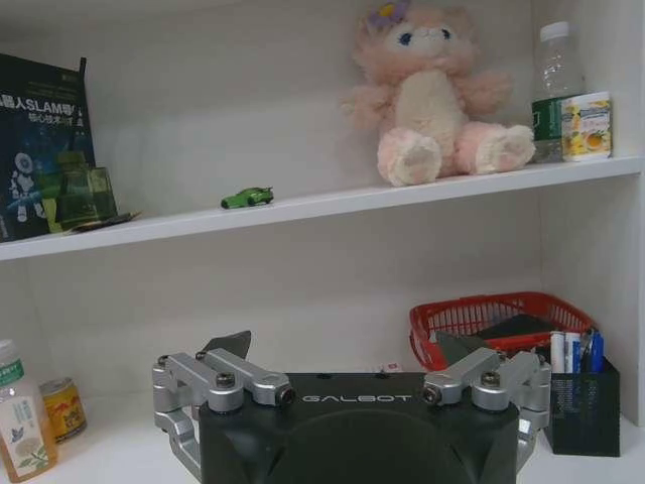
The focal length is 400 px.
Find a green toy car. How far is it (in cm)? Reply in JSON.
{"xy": [249, 197], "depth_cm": 54.3}
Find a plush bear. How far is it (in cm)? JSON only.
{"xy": [415, 52], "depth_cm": 55.4}
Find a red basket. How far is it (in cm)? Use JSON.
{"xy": [465, 317], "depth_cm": 72.7}
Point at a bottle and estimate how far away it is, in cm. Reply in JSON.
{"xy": [27, 444], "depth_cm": 57.6}
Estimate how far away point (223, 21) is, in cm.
65.4
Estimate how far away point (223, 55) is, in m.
0.67
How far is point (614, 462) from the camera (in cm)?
46.4
